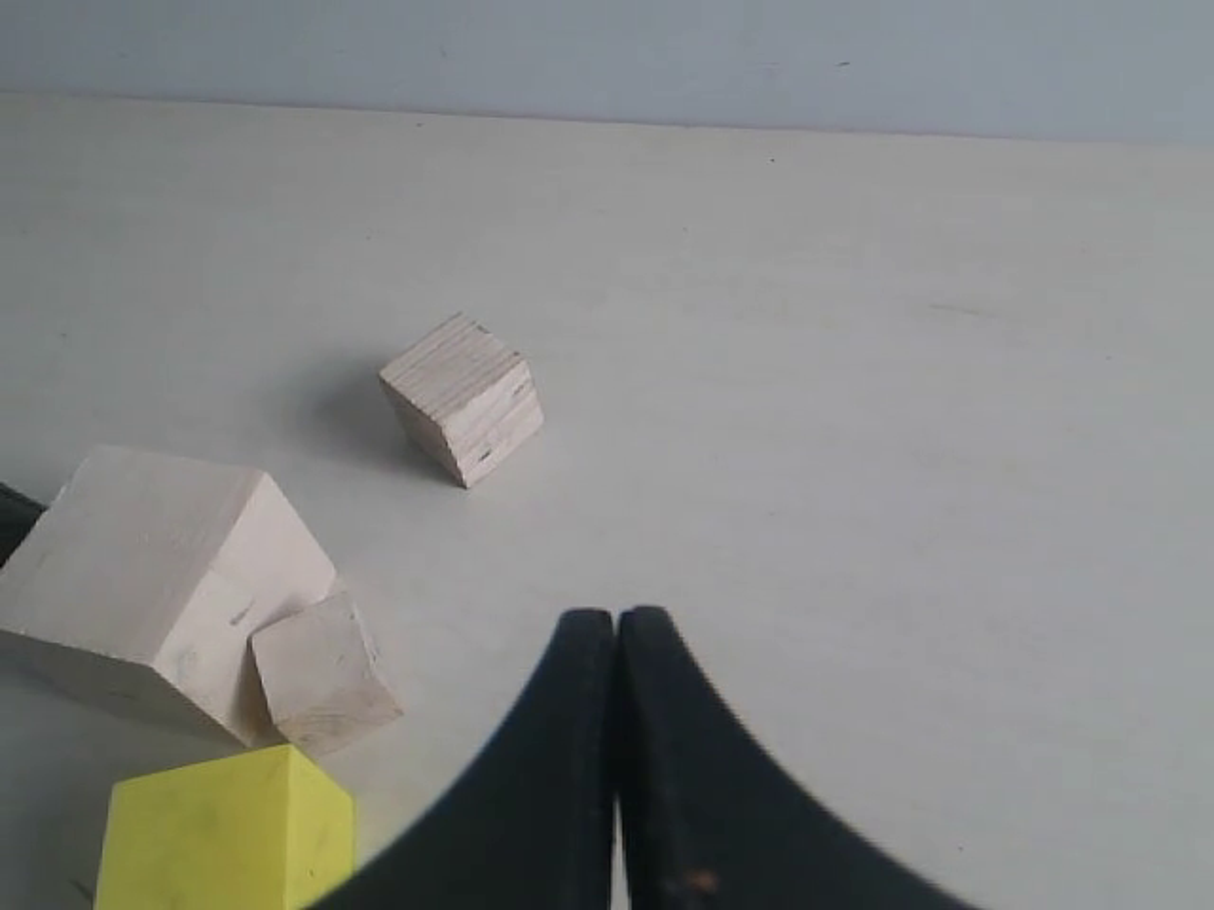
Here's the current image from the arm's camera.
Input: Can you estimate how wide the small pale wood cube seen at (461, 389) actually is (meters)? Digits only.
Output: 0.063
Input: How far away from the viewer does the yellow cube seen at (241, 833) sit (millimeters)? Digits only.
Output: 294
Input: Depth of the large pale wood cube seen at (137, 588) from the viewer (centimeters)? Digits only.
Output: 32.9
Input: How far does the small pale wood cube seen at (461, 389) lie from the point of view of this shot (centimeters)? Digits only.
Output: 40.9
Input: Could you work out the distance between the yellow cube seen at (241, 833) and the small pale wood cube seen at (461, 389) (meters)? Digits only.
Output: 0.190
